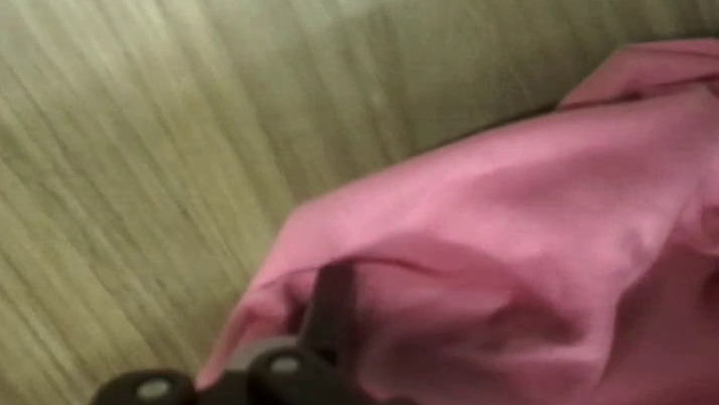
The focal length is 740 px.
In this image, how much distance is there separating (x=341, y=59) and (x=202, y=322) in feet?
0.275

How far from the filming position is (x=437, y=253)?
0.159 meters

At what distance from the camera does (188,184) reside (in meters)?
0.192

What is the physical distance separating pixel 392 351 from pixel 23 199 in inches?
4.12

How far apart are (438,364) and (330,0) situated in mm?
86

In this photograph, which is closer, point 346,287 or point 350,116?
point 346,287

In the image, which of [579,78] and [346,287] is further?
[579,78]

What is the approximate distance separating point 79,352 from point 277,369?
0.120 metres

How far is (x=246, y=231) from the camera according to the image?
0.196m

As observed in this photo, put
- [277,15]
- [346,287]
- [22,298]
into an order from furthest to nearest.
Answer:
[22,298]
[277,15]
[346,287]

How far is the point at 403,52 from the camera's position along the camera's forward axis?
174 millimetres

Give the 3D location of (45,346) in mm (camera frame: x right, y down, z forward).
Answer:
(-87, 40, 214)

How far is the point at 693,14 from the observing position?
16.6 cm

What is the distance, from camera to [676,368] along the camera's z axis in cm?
17.4

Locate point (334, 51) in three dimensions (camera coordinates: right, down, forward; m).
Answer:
(-0.006, -0.036, 0.175)

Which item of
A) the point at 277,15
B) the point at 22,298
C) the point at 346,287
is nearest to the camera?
the point at 346,287

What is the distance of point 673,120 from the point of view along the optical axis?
154 mm

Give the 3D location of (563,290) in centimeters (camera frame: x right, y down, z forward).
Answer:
(4.4, 1.9, 15.6)

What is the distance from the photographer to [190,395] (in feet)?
0.361

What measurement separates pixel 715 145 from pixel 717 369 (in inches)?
2.19

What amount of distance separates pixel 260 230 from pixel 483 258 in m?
0.065

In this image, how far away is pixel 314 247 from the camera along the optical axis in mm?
162

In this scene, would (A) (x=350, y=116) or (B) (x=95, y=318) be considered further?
(B) (x=95, y=318)
